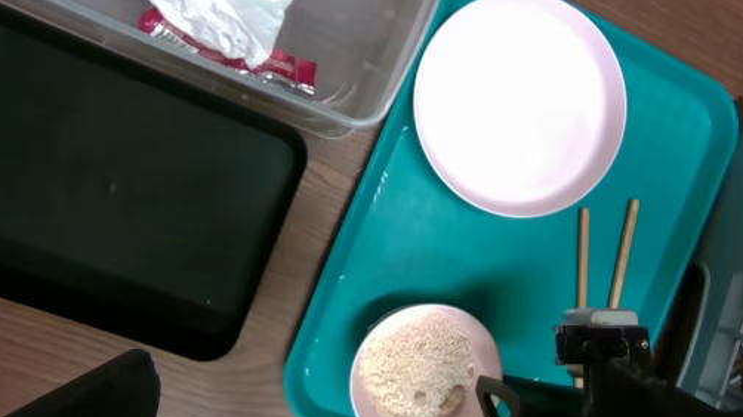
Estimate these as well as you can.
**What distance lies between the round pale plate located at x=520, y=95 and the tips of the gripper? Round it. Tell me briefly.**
Approximately 37 cm.

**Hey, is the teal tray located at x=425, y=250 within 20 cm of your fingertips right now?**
No

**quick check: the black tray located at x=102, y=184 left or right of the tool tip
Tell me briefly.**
Left, that's it.

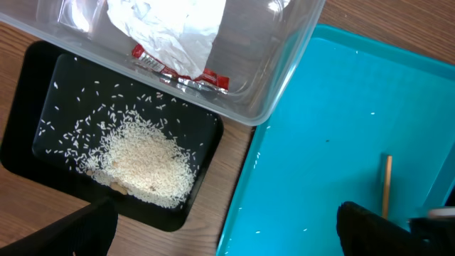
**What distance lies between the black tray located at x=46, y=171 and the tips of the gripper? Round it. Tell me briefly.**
Approximately 37 cm.

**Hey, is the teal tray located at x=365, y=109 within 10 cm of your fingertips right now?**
No

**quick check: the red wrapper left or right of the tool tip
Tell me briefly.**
Left, that's it.

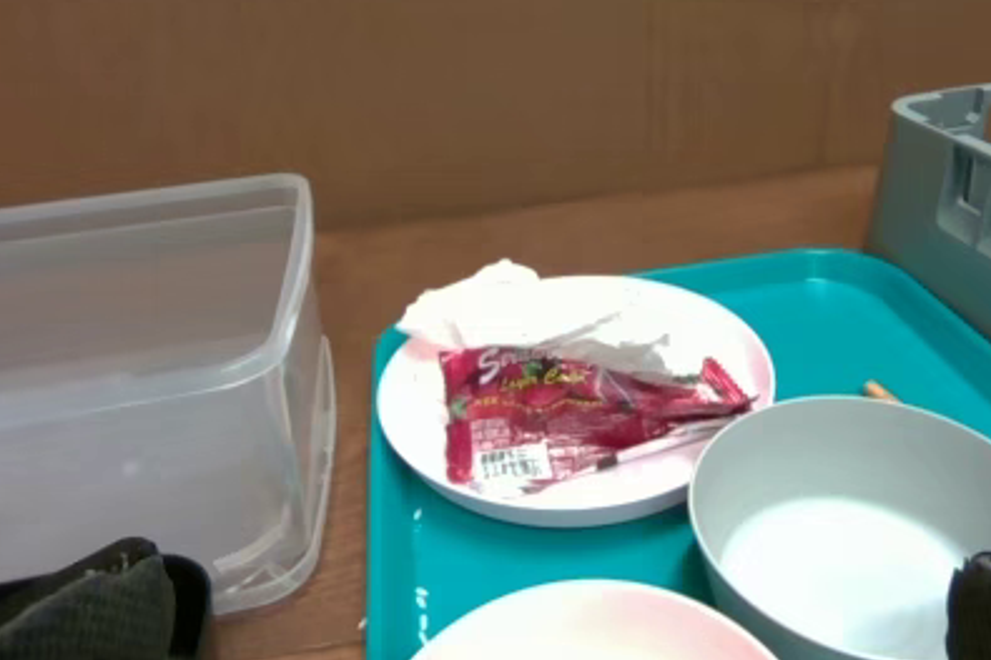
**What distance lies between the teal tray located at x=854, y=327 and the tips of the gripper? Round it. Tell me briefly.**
Approximately 39 cm.

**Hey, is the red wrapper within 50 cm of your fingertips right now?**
Yes

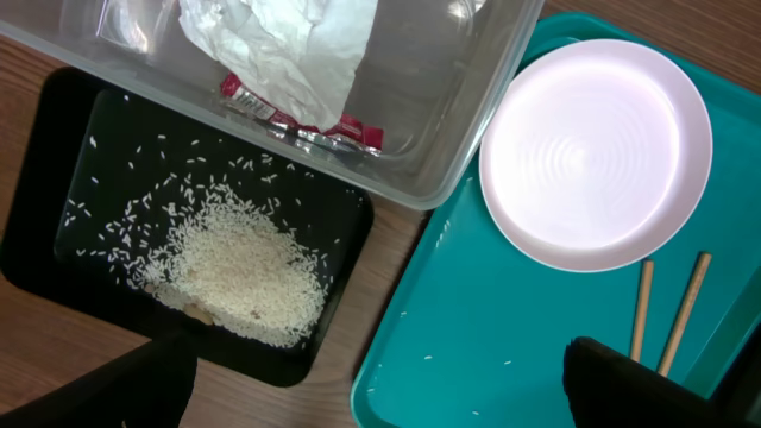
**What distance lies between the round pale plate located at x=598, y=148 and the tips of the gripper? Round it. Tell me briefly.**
Approximately 31 cm.

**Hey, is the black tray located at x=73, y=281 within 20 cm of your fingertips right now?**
No

